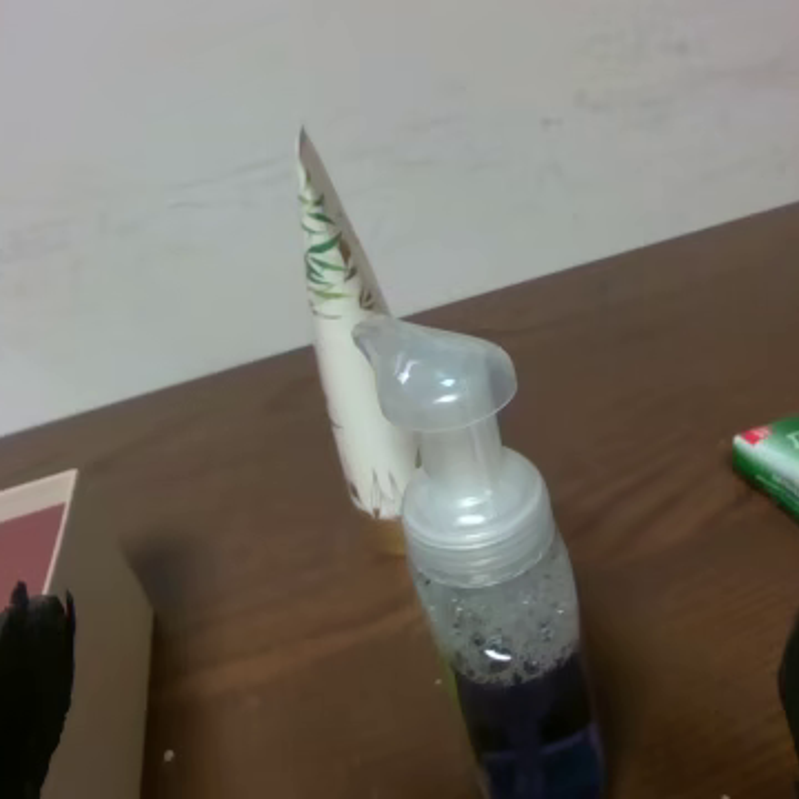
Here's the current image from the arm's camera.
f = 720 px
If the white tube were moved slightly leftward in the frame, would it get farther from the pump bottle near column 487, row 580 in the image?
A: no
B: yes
B: yes
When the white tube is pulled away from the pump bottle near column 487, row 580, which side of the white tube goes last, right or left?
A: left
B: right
B: right
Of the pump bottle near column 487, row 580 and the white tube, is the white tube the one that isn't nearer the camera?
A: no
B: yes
B: yes
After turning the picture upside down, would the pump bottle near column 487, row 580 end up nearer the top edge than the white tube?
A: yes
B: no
A: yes
